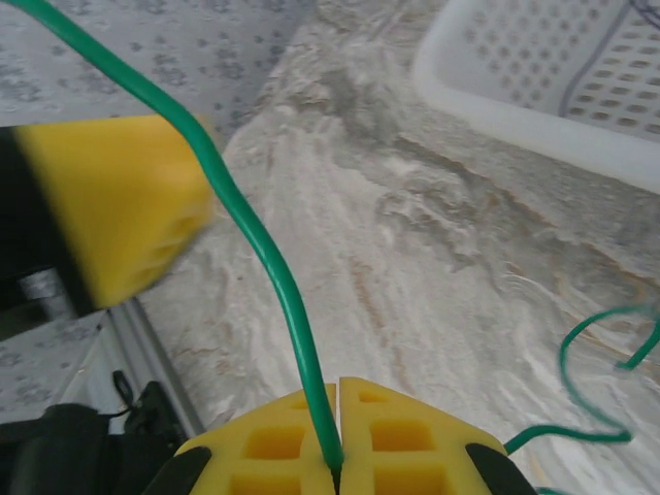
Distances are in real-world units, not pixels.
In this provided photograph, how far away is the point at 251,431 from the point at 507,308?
8.79 inches

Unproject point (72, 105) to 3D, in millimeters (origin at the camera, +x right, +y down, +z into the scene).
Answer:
(-318, -175, 491)

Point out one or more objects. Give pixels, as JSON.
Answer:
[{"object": "green cable", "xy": [258, 242]}]

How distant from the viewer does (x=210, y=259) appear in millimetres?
485

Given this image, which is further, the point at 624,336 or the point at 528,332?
the point at 528,332

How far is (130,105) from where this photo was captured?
1.730 feet

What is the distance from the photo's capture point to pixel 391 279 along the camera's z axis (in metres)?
0.316

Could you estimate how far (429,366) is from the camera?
273 millimetres

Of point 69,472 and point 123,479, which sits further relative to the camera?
point 123,479

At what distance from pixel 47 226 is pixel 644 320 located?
268mm

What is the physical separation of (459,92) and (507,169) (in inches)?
4.15

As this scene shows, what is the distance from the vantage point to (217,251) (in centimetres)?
48.4

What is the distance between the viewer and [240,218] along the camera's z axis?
0.059 metres

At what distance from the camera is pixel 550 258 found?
248mm

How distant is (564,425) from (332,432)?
0.209 meters

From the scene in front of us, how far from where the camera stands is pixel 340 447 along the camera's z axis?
0.201 ft

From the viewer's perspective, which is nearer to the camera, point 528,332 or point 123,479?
point 528,332

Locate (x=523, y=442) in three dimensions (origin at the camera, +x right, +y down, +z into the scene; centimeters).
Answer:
(10.8, 10.9, 22.4)
